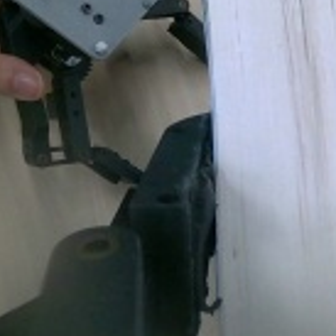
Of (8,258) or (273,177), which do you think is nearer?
(273,177)

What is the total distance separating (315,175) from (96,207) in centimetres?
27.2

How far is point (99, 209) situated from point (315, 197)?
271mm

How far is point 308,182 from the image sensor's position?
0.280 feet

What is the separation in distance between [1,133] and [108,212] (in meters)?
0.097

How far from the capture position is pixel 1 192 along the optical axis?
366 mm

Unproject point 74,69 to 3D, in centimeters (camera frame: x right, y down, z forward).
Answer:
(-5.0, -5.5, 30.4)

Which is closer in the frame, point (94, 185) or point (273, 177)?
point (273, 177)

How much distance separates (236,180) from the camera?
88 mm

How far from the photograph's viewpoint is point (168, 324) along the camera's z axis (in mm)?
81

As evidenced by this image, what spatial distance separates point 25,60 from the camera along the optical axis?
29.0 cm

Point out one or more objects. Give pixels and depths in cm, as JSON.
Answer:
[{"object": "book", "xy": [310, 153], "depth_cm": 8.6}]

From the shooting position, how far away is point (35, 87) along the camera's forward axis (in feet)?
0.907

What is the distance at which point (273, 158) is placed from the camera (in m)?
0.087

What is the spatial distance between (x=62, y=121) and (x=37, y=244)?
8.3 centimetres

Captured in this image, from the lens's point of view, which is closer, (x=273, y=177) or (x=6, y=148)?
(x=273, y=177)

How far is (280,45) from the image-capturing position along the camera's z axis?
0.297 ft

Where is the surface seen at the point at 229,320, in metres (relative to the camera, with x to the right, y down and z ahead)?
(0.010, 0.023, 0.084)
